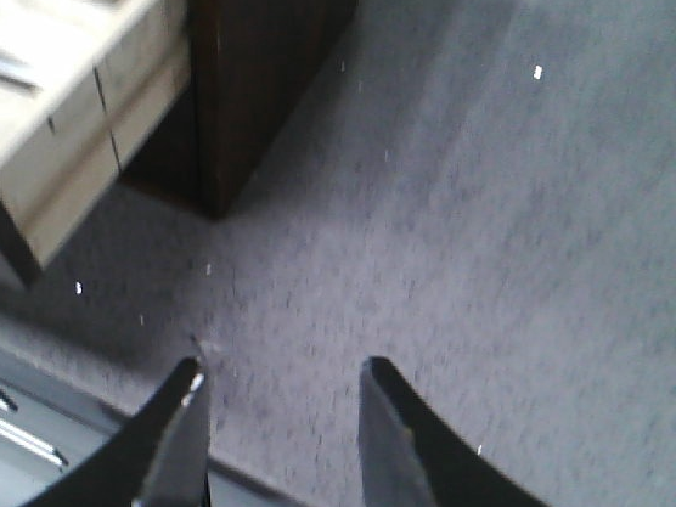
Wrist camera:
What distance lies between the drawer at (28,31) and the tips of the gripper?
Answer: 0.238 meters.
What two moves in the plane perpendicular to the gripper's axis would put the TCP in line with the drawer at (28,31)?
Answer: 0.119 meters to the left / 0.062 meters up.
